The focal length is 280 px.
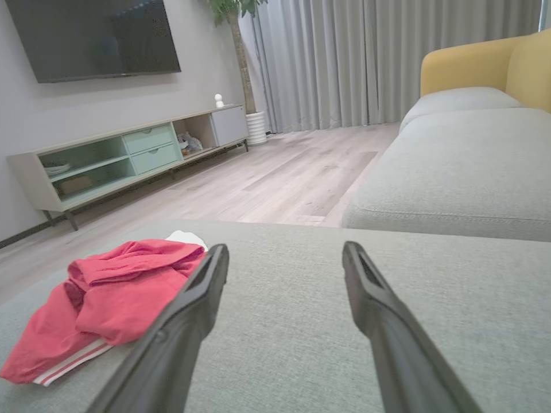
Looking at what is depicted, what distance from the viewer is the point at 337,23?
10.770 ft

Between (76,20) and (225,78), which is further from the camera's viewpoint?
(225,78)

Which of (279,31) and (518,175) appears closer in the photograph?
(518,175)

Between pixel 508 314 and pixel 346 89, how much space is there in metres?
3.662

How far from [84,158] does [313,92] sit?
8.859ft

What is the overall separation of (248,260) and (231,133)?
106.97 inches

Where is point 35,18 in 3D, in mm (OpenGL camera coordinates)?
(-1460, 1148, -1751)

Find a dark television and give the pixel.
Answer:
[92,37]

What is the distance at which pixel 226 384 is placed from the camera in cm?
19.9

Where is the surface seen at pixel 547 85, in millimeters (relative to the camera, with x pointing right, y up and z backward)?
(1180, 528, -1188)

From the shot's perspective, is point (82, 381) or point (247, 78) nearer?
point (82, 381)

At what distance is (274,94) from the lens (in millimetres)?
3946

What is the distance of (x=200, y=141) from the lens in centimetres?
285.7

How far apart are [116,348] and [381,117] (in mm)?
3654

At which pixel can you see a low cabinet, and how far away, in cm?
(132,154), 205.5 cm

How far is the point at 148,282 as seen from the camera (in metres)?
0.303

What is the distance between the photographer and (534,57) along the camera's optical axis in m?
1.436

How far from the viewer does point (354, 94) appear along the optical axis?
345.5cm

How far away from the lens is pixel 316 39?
3449 mm
